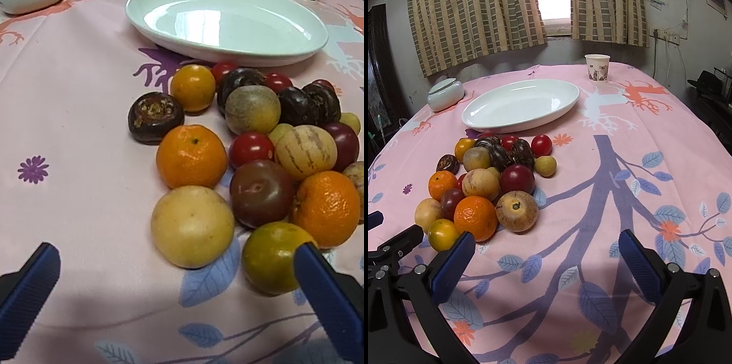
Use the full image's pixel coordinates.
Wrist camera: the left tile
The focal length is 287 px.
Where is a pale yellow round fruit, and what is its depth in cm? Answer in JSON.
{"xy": [192, 226], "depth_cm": 14.1}
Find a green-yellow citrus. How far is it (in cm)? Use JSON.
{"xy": [276, 264], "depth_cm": 12.7}
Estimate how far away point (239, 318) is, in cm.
13.4
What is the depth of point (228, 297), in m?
0.143
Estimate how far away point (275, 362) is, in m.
0.117
